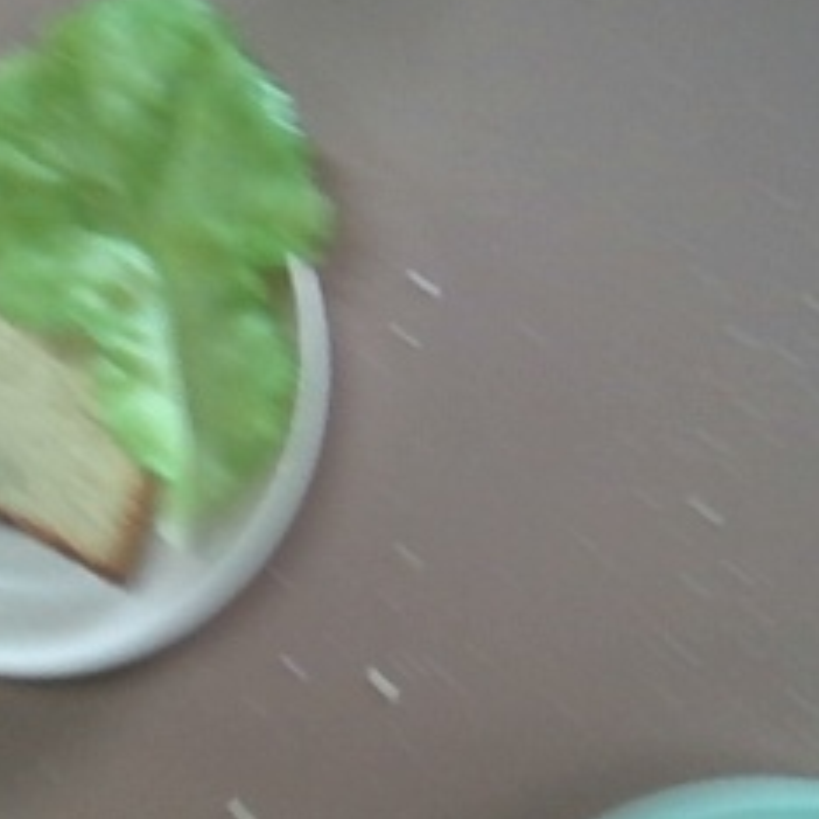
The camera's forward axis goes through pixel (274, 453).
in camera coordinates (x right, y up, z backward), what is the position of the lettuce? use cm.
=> (-4.2, 7.8, -42.0)
